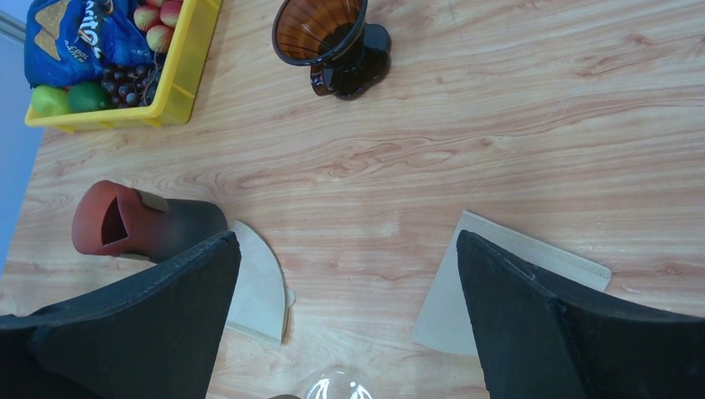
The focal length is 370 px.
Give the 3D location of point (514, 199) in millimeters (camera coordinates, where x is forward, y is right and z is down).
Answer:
(308, 135, 0)

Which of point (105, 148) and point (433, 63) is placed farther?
point (105, 148)

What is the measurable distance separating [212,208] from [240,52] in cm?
23.2

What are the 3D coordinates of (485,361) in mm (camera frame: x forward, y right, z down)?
(119, 43, 52)

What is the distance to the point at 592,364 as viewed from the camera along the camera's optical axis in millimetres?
66

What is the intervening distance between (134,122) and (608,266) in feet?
2.041

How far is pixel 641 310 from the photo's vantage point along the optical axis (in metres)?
0.074

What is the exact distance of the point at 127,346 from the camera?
75 mm

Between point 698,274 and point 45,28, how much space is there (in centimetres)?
82.4

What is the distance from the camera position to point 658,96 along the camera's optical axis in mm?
280

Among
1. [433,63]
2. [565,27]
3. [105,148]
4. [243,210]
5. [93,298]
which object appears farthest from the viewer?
[105,148]

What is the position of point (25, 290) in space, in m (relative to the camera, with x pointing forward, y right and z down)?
(0.611, -0.551, 0.153)

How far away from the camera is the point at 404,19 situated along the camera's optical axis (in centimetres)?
40.4

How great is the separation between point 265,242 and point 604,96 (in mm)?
348

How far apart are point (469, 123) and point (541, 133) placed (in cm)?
6.1

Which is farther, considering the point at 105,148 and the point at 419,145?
the point at 105,148

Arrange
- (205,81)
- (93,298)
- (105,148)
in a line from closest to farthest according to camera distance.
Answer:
(93,298)
(205,81)
(105,148)

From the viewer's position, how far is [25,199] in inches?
27.31

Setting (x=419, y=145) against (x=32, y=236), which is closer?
(x=419, y=145)

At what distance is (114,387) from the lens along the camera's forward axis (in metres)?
0.072

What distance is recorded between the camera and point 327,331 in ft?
1.156

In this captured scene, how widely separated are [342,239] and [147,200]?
0.199 metres

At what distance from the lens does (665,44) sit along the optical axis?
287mm
